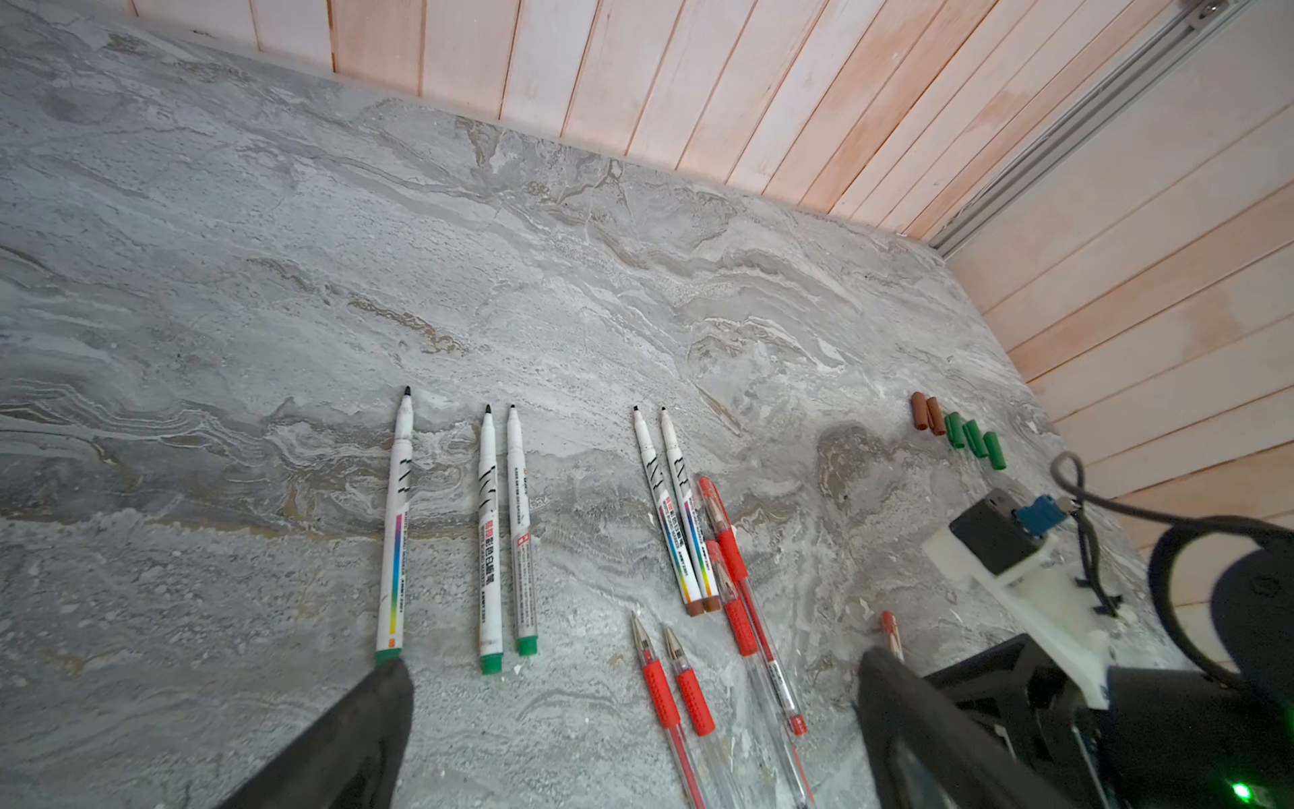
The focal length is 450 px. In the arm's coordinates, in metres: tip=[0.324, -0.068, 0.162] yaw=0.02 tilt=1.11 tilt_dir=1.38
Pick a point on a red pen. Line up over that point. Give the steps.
Red pen: at (725, 534)
Where the gripper would land: (507, 711)
Offset right in the picture: about 0.124 m
Offset up in the picture: about 0.094 m
Picture right, in the arm's axes = (cos(yaw), sin(yaw)) = (cos(0.02), sin(0.02)) = (1.000, 0.020)
Picture up, in the arm's axes = (-sin(yaw), cos(yaw)) = (-0.020, 1.000)
Move = offset right * picture right + offset up * picture up = 0.124 * (1.000, 0.020) + 0.094 * (-0.020, 1.000) = (0.122, 0.096) m
Goal = tip + move = (0.324, -0.068) + (0.122, 0.096) = (0.446, 0.028) m
Distance to move = sqrt(0.122^2 + 0.096^2) = 0.155 m
Lined up already (within 0.02 m)? 0.155 >= 0.02, so no
